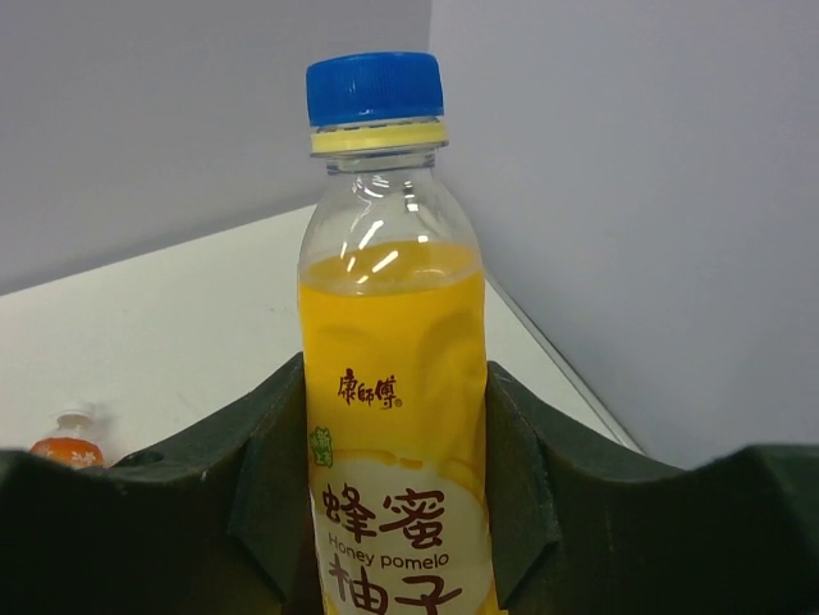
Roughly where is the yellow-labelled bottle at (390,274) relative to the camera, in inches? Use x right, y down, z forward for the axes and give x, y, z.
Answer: (-0.1, -0.3, 4.5)
